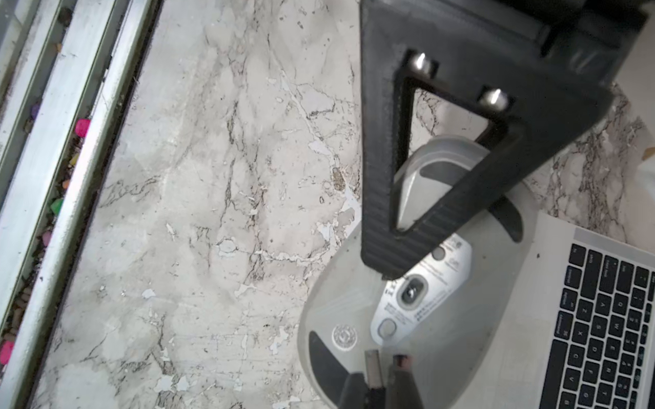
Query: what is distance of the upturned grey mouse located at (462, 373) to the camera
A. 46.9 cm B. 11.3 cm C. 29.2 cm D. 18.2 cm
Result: B
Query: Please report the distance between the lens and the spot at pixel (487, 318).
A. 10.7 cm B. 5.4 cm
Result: A
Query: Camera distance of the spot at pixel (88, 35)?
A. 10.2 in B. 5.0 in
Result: A
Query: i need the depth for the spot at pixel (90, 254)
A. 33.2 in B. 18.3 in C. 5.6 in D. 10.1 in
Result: D
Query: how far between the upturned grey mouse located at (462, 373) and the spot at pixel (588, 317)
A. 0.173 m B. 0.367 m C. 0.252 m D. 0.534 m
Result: C
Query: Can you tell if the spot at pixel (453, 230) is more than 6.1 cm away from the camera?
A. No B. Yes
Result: B
